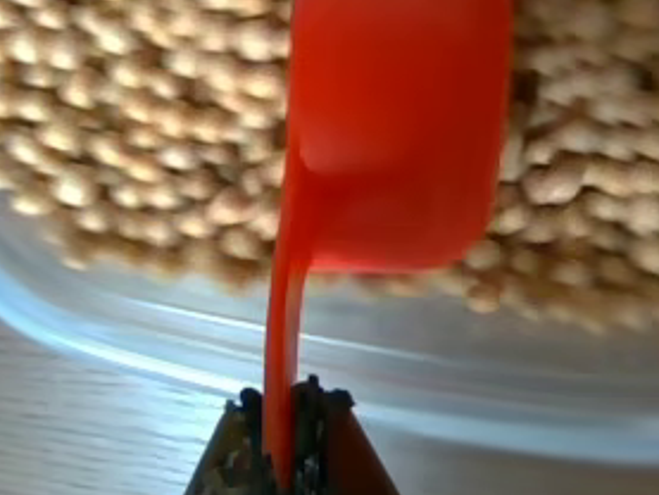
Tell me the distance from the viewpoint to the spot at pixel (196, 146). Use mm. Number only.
138

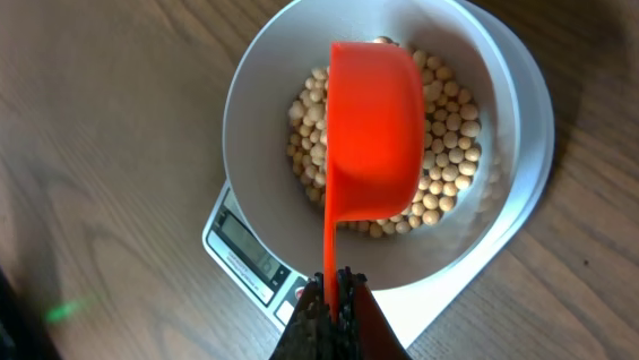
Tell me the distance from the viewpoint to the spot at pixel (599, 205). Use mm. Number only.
173

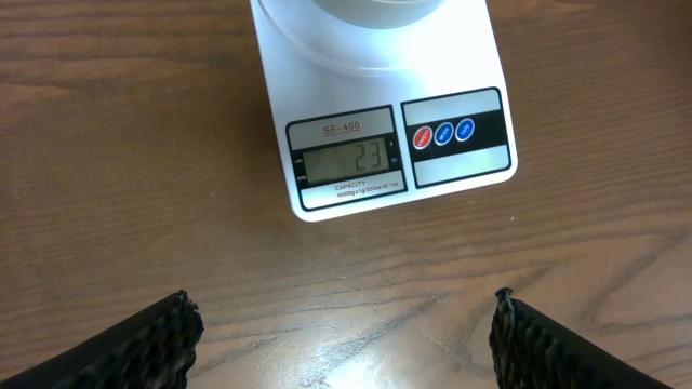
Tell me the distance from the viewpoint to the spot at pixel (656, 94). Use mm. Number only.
265

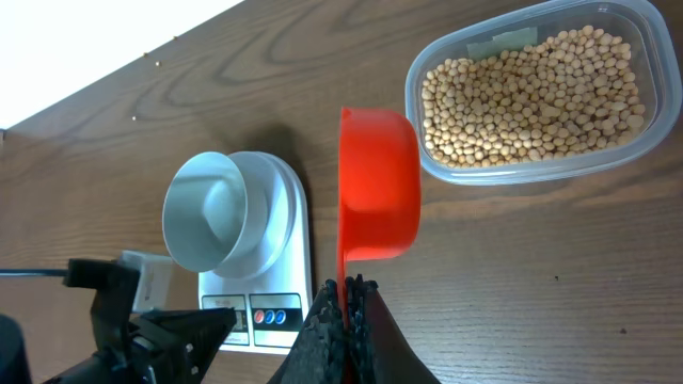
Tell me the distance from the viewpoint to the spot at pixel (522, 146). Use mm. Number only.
247

